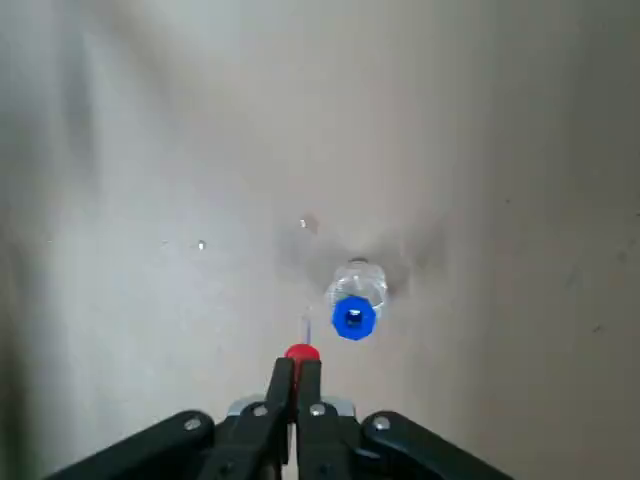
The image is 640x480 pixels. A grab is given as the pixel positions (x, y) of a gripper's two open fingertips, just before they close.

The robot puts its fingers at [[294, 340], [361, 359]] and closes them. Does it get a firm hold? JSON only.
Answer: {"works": false, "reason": "misses"}

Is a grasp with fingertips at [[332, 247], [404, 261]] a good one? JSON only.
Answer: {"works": false, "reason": "misses"}

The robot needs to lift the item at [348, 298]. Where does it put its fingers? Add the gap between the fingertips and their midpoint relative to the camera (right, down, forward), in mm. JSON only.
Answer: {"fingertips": [[323, 292], [393, 308]], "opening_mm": 62, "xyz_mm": [32, 51, 335]}

